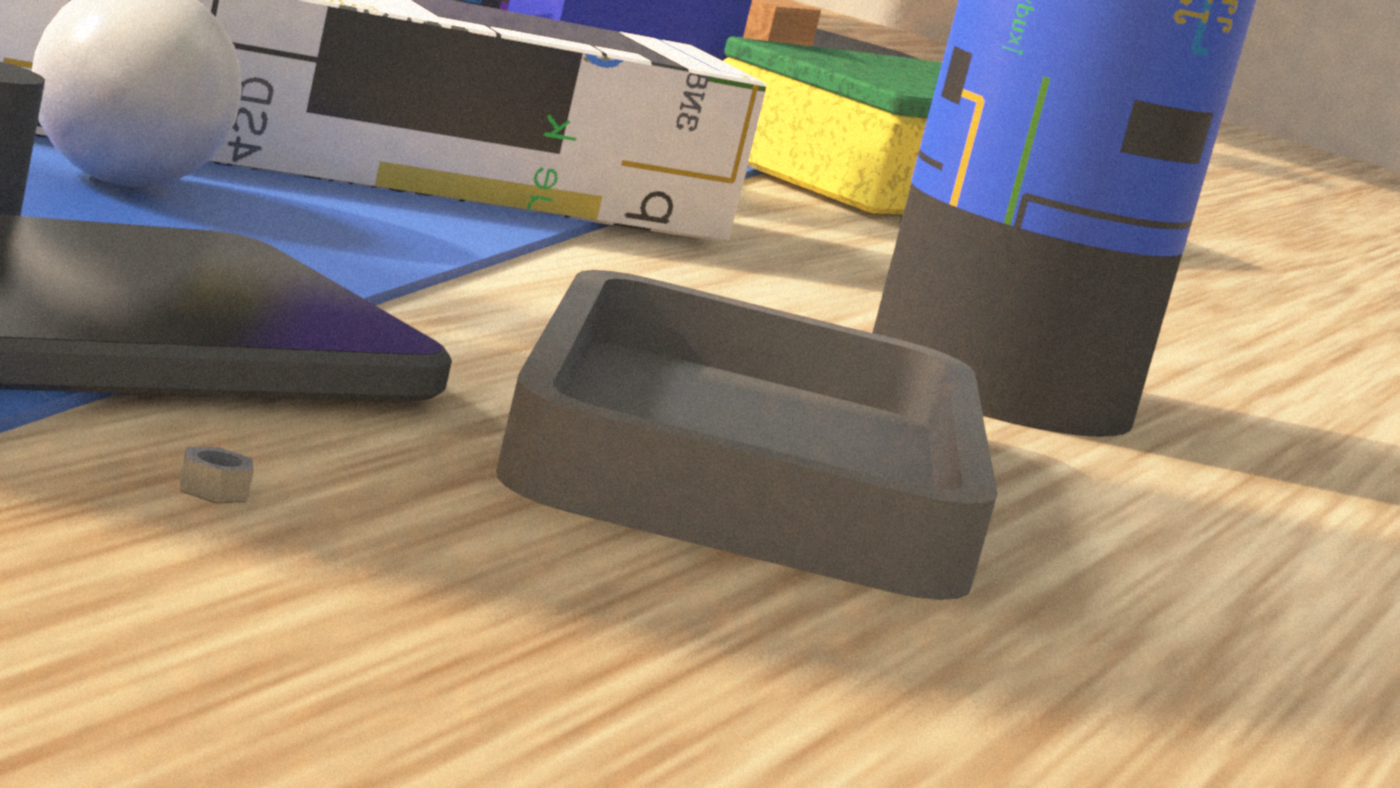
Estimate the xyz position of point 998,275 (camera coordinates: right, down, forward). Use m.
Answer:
(0.061, -0.024, 0.546)

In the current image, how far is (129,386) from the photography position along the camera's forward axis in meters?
0.410

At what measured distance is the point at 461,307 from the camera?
1.752ft

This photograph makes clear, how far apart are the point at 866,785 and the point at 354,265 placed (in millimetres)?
235

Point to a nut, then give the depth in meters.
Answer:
(216,475), 0.377 meters

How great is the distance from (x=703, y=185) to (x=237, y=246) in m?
0.185

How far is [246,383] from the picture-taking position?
423 mm

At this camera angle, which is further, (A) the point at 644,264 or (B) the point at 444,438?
(A) the point at 644,264

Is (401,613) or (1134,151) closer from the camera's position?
(401,613)

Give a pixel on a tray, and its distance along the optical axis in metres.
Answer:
(764, 404), 0.503 metres

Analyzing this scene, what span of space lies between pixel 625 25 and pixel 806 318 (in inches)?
11.28

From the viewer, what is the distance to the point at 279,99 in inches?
23.72

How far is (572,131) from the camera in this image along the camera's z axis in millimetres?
634

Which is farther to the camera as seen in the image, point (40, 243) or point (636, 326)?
point (636, 326)

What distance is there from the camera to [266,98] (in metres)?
0.601

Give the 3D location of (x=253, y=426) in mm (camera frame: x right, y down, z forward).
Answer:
(-71, 5, 420)

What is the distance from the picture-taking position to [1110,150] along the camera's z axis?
1.764 ft

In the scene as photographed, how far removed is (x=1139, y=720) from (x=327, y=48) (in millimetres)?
293

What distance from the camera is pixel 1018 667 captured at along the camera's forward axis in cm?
39.4
